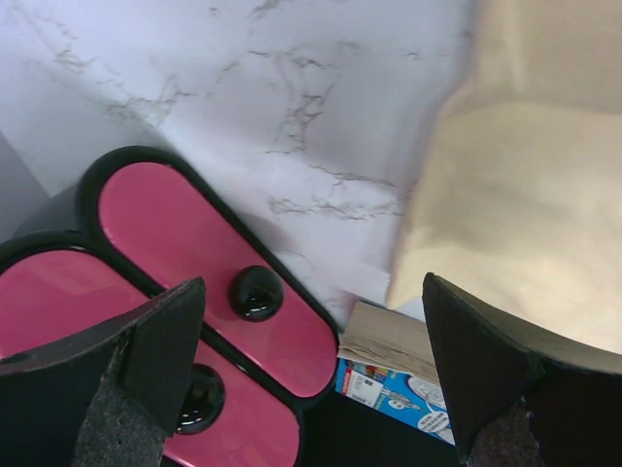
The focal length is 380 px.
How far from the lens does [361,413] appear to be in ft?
1.056

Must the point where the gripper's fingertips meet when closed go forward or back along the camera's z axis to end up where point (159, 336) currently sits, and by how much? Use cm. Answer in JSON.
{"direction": "back", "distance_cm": 4.4}

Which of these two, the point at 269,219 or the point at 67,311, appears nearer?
the point at 67,311

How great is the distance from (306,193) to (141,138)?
0.099 metres

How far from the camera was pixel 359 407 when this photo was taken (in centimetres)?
32.4

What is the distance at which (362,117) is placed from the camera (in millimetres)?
136

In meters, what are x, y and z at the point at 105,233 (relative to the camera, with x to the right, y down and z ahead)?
(-0.094, -0.001, 0.168)

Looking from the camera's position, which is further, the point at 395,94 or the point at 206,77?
the point at 206,77

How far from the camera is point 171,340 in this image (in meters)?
0.114

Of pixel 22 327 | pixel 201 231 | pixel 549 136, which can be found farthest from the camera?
pixel 201 231

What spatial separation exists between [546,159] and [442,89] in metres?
0.039

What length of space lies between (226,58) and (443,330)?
0.407 feet

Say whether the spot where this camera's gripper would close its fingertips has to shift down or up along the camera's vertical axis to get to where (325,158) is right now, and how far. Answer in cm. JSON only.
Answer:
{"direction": "up", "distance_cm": 5.1}

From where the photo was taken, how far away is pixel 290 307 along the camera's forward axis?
23.7 cm

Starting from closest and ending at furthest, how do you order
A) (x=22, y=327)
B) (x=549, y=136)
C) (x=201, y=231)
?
(x=549, y=136)
(x=22, y=327)
(x=201, y=231)

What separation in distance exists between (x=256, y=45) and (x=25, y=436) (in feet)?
0.409

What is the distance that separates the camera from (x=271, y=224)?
0.700 ft

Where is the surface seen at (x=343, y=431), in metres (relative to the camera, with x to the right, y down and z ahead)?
(0.023, 0.165, 0.318)

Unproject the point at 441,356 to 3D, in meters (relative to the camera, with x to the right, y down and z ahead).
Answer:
(0.041, 0.040, 0.125)

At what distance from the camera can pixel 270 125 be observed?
0.158 meters

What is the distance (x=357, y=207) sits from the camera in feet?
0.568

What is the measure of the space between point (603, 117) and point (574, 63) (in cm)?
1.8

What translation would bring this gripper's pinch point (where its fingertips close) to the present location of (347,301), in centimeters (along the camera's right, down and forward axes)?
(2.1, 2.3, 9.2)

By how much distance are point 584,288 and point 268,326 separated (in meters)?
0.157

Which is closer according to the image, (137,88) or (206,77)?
(206,77)

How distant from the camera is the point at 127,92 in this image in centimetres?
18.2

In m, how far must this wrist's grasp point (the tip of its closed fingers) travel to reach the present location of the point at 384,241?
0.050
